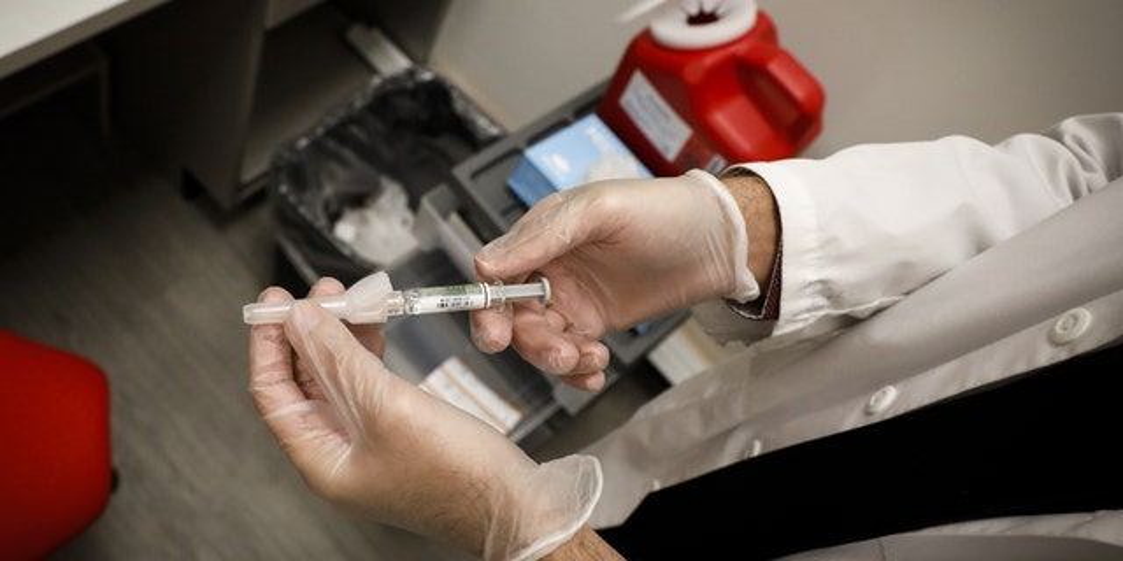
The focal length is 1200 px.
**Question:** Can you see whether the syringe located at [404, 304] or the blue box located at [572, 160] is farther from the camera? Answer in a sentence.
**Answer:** As for the syringe located at [404, 304] and the blue box located at [572, 160], the farther away is the blue box.

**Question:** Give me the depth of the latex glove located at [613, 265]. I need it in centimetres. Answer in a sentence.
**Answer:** The distance from the camera to the latex glove located at [613, 265] is 69.8 cm.

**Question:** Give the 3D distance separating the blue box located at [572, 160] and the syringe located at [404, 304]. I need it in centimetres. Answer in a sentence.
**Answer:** The distance of the blue box located at [572, 160] from the syringe located at [404, 304] is about 33.0 cm.

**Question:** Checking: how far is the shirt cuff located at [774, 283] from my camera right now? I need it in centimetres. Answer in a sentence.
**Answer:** In camera coordinates, the shirt cuff located at [774, 283] has a depth of 66.1 cm.

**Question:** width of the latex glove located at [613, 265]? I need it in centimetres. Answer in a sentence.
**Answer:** The latex glove located at [613, 265] is roughly 8.2 cm across.

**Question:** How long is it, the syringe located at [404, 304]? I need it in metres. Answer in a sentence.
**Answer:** In real life, the syringe located at [404, 304] is about 0.163 m long.

